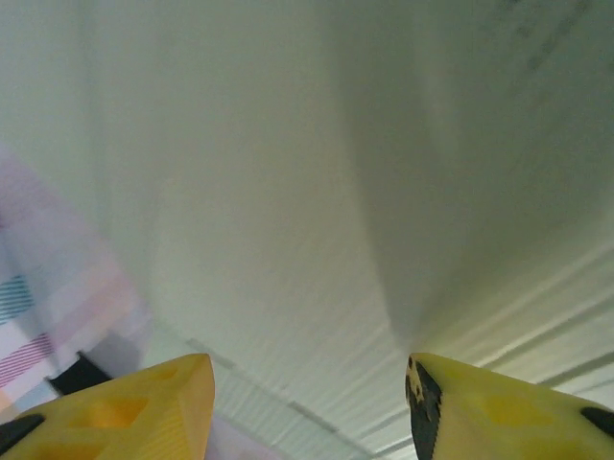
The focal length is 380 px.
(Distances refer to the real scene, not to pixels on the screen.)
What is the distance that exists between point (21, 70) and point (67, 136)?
0.033 meters

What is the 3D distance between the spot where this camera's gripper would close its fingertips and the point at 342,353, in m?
0.057

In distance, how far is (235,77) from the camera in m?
0.105

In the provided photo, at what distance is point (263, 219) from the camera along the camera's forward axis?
0.130 metres

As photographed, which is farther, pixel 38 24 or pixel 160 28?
pixel 38 24

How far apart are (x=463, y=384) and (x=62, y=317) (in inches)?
17.88

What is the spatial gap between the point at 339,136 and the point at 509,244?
4.8cm

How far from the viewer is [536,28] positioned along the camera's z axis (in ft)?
0.209

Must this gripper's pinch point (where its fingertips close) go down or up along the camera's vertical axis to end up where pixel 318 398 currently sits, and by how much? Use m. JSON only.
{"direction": "down", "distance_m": 0.044}

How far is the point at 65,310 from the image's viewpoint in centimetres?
38.5

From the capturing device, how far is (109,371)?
0.429 metres

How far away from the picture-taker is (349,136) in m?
0.095

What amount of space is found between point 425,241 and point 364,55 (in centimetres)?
4.8

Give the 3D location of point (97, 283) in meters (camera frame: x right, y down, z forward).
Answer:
(-0.151, 0.038, 0.276)

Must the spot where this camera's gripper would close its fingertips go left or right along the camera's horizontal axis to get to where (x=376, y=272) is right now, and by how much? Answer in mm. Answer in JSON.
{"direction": "right", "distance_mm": 21}

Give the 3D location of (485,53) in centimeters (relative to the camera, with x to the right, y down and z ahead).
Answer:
(3.4, -3.3, 7.0)

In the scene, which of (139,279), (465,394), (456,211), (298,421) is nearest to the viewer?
(465,394)

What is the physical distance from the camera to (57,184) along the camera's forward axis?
0.218 metres

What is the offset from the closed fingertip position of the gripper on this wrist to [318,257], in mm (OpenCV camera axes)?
(4, -27, 30)

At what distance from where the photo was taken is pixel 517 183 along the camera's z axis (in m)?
0.079

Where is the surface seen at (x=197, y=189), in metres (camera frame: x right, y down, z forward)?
(-0.039, -0.016, 0.141)

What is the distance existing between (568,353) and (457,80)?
0.073 meters

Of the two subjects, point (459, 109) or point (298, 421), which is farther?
point (298, 421)

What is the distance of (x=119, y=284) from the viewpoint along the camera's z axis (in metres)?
0.250

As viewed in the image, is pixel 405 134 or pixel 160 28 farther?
pixel 160 28

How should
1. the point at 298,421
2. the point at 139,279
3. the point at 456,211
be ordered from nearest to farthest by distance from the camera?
the point at 456,211 → the point at 298,421 → the point at 139,279
